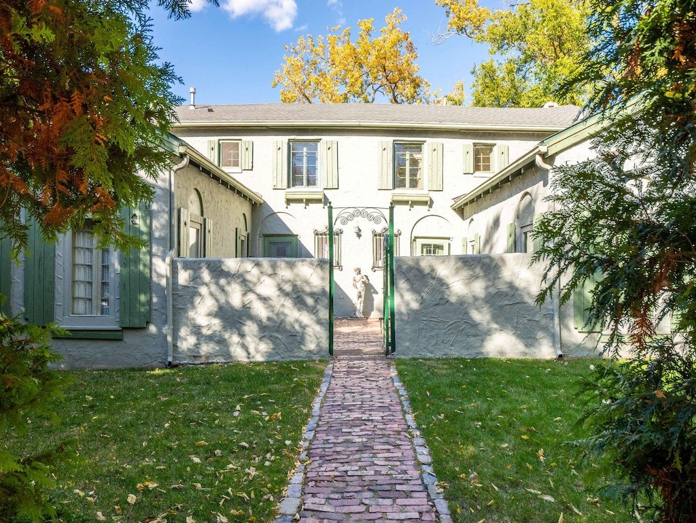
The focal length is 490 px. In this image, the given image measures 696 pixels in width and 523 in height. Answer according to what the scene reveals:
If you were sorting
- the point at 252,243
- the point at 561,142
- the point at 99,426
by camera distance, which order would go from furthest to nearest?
the point at 252,243 → the point at 561,142 → the point at 99,426

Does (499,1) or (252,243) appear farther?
(252,243)

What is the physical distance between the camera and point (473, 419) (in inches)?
218

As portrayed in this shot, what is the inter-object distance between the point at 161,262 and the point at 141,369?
77.7 inches

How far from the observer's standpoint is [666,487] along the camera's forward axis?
2154 mm

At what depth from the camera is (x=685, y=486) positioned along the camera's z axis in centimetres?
209

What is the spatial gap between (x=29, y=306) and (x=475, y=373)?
26.4ft

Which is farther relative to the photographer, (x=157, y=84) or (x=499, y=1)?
(x=499, y=1)

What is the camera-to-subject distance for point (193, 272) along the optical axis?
916 cm

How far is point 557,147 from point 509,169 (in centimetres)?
182

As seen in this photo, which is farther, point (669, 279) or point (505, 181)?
point (505, 181)

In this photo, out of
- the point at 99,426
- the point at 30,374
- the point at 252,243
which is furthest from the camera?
the point at 252,243

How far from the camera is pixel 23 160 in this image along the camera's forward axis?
7.59 feet

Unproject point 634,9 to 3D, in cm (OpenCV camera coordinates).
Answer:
(134, -117, 229)

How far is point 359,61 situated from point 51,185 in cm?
2557

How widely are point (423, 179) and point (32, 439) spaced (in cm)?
1325

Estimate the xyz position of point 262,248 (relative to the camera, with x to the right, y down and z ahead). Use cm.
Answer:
(-282, -42, 1609)

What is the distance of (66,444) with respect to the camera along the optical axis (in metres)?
2.19

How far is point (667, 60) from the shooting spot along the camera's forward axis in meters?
2.22

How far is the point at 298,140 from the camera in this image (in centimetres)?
1619

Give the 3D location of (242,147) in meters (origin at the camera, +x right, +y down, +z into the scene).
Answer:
(-3.44, -3.74, 16.06)

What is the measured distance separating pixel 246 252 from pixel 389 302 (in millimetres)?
7419

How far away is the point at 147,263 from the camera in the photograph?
9086 mm
